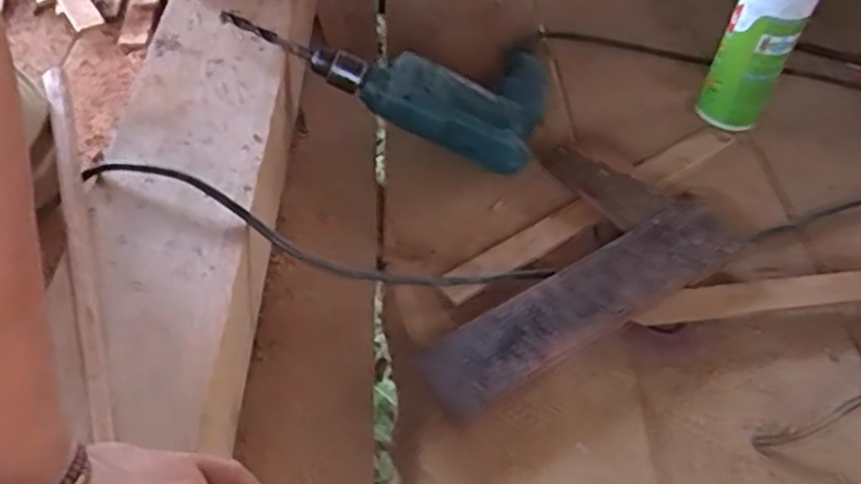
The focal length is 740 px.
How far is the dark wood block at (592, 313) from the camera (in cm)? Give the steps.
Edge pixels: (433, 391), (717, 219)
True size ≈ 26.6 cm
Size in the image = √((717 − 433)² + (391 − 219)²) = 332 px
Depth = focal length × true size ÷ size in the image = 740 × 26.6 ÷ 332 = 59.3 cm
